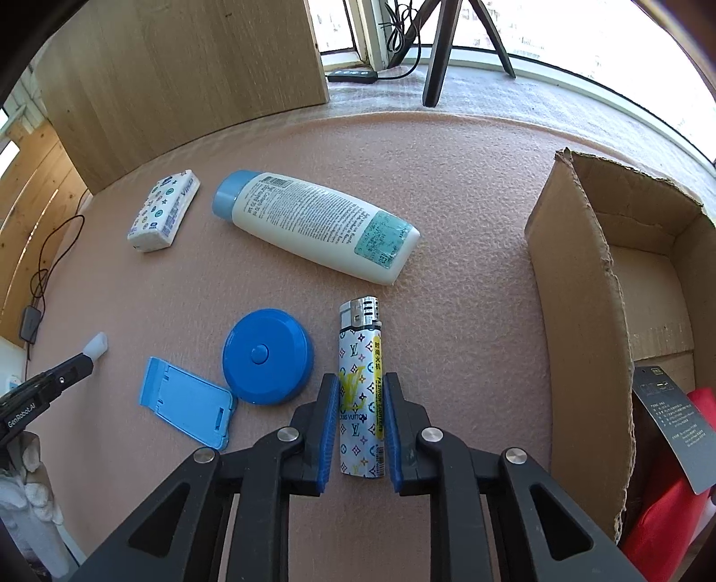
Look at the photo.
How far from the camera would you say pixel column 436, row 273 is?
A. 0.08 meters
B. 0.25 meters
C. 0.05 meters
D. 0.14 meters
D
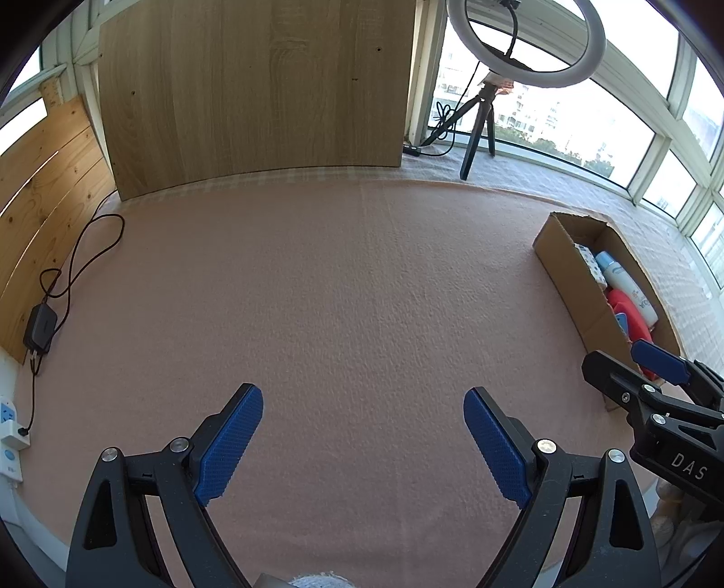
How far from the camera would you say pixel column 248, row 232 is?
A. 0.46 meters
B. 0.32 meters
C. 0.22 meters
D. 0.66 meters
B
